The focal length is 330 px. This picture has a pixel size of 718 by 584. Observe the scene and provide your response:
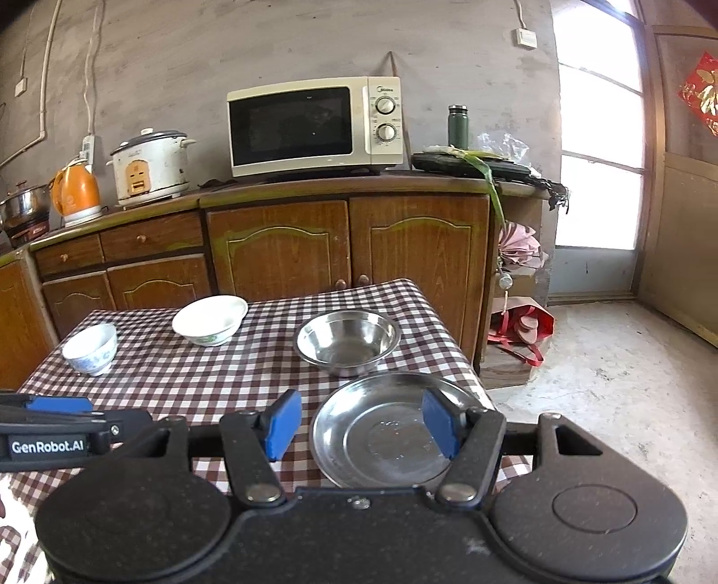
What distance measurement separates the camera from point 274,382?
494 mm

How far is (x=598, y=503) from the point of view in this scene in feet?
0.144

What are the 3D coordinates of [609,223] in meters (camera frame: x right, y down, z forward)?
(1.465, -0.543, 1.514)

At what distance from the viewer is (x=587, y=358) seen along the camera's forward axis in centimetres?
118.7

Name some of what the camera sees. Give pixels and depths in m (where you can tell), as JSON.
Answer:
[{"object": "red bag", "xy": [522, 329], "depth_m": 1.123}, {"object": "small blue-patterned white bowl", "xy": [90, 347]}, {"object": "shallow steel plate", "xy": [386, 438], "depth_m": 0.386}, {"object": "steel bowl", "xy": [346, 341], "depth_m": 0.569}, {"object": "wider white bowl", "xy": [210, 320], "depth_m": 0.628}]

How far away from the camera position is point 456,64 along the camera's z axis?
3.305 ft

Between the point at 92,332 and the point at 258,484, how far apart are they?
2.314 feet

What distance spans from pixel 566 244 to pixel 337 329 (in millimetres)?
1587

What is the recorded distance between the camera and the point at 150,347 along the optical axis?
57.6 cm

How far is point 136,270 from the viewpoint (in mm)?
825

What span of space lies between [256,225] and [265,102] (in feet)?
1.108

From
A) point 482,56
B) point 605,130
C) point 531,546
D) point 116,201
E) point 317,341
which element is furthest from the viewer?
point 605,130

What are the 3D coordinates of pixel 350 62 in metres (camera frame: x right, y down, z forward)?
(-0.038, -0.950, 0.997)

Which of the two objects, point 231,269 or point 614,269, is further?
point 614,269

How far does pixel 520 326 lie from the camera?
1.124 meters

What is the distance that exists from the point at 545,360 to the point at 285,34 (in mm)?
1659

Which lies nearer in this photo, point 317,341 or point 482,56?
point 317,341

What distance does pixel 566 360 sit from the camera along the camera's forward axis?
118.8 centimetres
